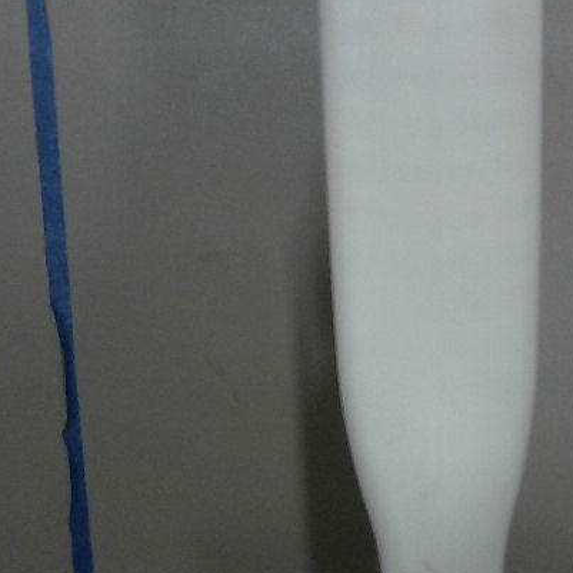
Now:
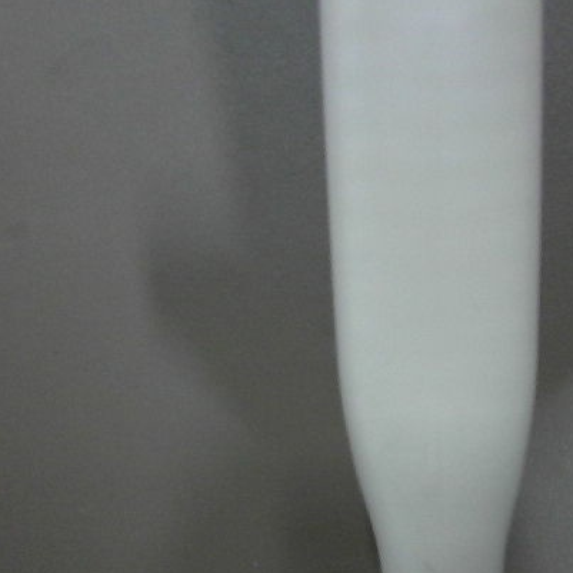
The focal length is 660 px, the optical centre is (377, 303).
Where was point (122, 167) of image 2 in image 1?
hidden
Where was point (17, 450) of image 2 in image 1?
[286, 363]
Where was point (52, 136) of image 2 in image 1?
hidden
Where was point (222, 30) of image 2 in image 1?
hidden
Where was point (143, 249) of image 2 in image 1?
hidden
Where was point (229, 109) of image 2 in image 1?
hidden
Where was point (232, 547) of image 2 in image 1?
hidden
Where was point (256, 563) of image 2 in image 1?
hidden
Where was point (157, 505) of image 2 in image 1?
hidden
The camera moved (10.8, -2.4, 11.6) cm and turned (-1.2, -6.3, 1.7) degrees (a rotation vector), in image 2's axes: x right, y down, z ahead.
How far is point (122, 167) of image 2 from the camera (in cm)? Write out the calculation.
Match in image 1: hidden, so can't triangulate
Depth ≈ 19.1 cm
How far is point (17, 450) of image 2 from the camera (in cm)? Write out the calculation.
Match in image 1: (286, 363)
Lens distortion: small
Corrected for the turn = (286, 363) rotated by (1.2, 6.3, -1.7) degrees = (361, 350)
Parallax in x = 361 - 17 = 344 px
Pixels from centre = 361 - 377 = -16 px
Depth = (focal length · move right - pixels from centre · move ahead) / parallax = (660 · 10.8 - (-16) · 11.6) / 344 = (7128 - (-185.6)) / 344 = 7313.6 / 344 = 21.3 cm
